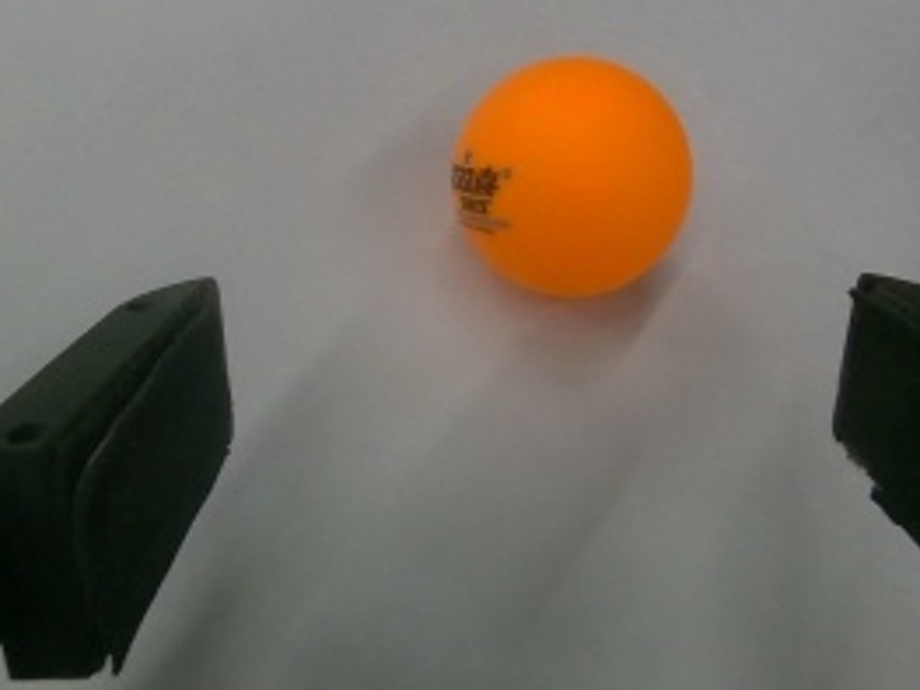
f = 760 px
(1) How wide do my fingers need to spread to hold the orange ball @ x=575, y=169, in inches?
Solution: It's about 1.5 in across.
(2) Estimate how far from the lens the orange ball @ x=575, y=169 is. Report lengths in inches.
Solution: Roughly 4.4 in from the viewpoint.
